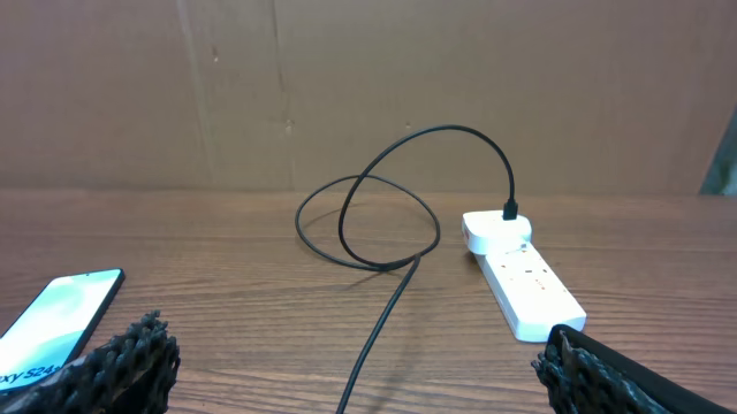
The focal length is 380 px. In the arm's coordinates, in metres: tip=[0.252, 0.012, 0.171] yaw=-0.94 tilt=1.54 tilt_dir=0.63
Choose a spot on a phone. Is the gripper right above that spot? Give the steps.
Phone: at (44, 339)
Where the gripper would land: below the image
Offset right in the image: about -0.295 m
Offset up in the image: about 0.174 m
Image right, in the arm's axes = (cos(yaw), sin(yaw)) = (cos(-0.94), sin(-0.94)) = (0.590, -0.808)
Image up, in the arm's axes = (-sin(yaw), cos(yaw)) = (0.808, 0.590)
Move = offset right * image right + offset up * image up = -0.295 * (0.590, -0.808) + 0.174 * (0.808, 0.590) = (-0.033, 0.341) m
Goal = tip + move = (0.252, 0.012) + (-0.033, 0.341) = (0.219, 0.353) m
Distance to move = sqrt((-0.033)^2 + 0.341^2) = 0.343 m
Lined up (within 0.02 m)? 0.343 >= 0.02, so no
